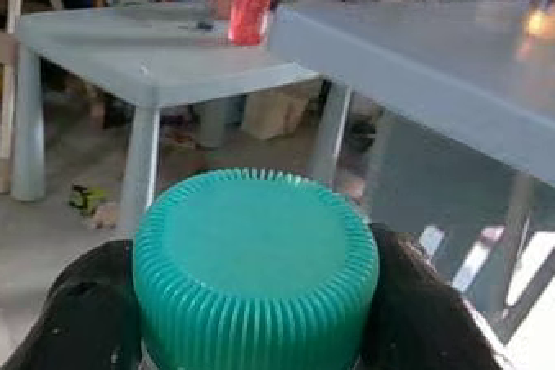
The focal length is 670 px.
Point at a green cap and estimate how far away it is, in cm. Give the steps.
Pixel: (256, 264)
Opposite edges: (136, 291), (372, 291)
Size in the image = 372 - 136 = 236 px
Real size ≈ 2.8 cm
Depth = focal length * real size / size in the image = 670 * 2.8 / 236 = 7.9 cm
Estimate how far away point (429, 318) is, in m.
0.073
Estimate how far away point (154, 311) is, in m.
0.078
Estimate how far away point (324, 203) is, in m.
0.092
